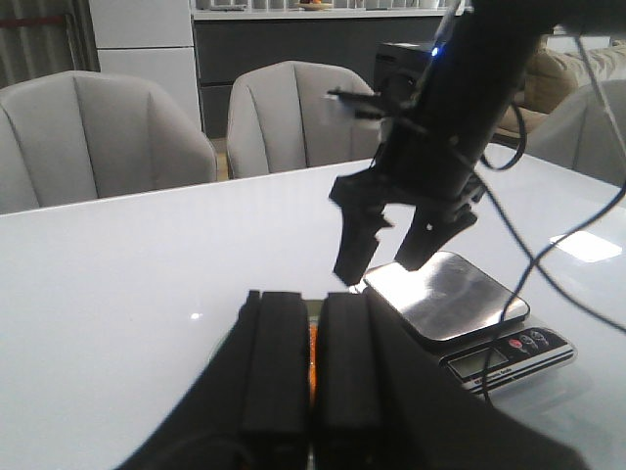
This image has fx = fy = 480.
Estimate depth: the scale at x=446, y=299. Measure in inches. 20.2 inches
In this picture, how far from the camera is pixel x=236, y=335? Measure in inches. 3.8 inches
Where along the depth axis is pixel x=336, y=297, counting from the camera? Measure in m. 0.117 meters
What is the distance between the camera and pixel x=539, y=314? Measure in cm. 55.2 centimeters
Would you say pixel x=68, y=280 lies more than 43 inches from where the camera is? no
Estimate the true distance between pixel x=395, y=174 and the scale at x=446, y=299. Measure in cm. 22.0 centimeters
